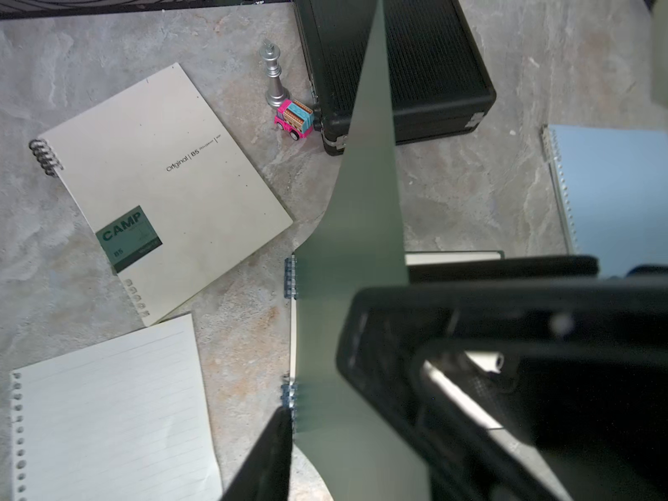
Picture-wise, does getting the lined page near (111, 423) to the beige notebook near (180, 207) require moving it down or up?
Answer: Up.
The beige notebook: which way does the pink toy car have to move to get there, right or left?
Answer: Left.
I need the pink toy car at the lined page. Do I move it left or right in the picture?
Answer: Left.
To get to the pink toy car, does the beige notebook need to travel up or down in the frame?
Answer: Up.
